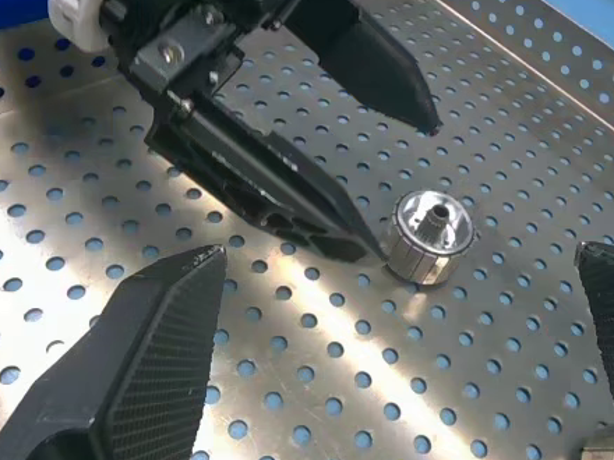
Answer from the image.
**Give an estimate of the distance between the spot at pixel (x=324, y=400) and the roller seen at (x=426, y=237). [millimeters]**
76

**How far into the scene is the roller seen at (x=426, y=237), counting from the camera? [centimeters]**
22.7

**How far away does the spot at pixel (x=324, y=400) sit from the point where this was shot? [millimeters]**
205

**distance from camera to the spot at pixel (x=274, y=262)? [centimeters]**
23.5

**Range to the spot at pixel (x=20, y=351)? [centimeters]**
19.2

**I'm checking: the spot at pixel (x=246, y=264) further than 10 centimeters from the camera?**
yes

